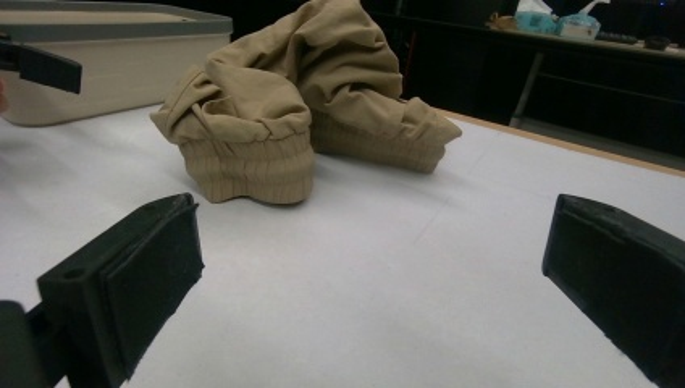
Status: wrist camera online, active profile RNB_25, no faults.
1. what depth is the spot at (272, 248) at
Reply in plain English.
Depth: 22.5 cm.
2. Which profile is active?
The active profile is RNB_25.
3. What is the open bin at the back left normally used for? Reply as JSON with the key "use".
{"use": "storing or carrying things"}
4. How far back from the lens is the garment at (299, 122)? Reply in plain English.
It's roughly 24.9 cm from the lens.
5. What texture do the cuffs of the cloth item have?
Gathered, ribbed elastic
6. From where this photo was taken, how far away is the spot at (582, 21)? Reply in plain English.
Approximately 136.0 cm.
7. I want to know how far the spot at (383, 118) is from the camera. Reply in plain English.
Depth: 29.5 cm.
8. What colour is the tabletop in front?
The tabletop is white.
